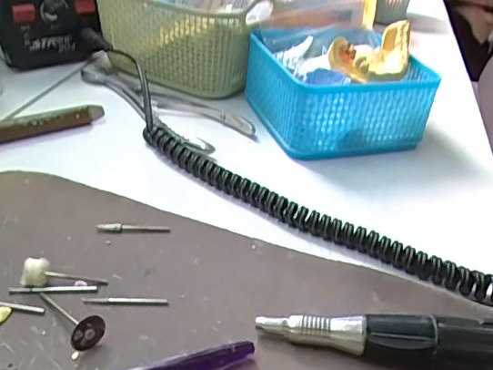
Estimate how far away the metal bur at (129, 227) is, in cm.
31.9
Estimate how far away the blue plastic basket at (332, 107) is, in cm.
45.9
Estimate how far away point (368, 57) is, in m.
0.425
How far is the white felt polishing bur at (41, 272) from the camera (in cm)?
27.7
